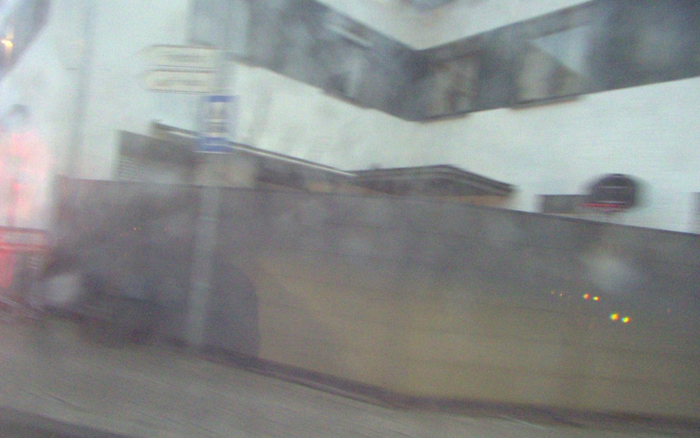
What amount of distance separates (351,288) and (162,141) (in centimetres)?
492

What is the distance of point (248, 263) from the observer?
568 cm

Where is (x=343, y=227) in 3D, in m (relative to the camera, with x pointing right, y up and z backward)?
(-0.08, -0.09, -5.27)

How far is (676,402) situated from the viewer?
550cm

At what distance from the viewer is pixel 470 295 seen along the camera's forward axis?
5.05 meters

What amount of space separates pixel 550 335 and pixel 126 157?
662 cm

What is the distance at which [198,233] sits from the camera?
599cm

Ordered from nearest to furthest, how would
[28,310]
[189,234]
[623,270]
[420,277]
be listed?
[420,277] < [623,270] < [189,234] < [28,310]

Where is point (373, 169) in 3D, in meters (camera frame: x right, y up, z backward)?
(0.51, 1.06, -11.61)

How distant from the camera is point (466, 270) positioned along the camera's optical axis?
16.6ft

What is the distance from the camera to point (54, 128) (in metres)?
7.29

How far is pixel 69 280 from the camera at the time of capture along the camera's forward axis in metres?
6.86

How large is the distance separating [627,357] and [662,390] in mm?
529

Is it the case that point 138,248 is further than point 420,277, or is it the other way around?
point 138,248

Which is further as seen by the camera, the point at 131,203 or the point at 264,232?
the point at 131,203

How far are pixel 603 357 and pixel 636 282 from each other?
815 mm

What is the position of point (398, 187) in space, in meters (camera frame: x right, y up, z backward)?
(1.12, 0.71, -12.40)

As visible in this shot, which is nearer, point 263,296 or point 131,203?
point 263,296

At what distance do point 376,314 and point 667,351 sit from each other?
304 cm

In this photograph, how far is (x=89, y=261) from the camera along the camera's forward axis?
681cm

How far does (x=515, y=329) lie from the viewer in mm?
5167

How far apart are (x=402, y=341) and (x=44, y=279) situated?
17.6ft

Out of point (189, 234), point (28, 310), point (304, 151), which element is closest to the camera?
point (189, 234)
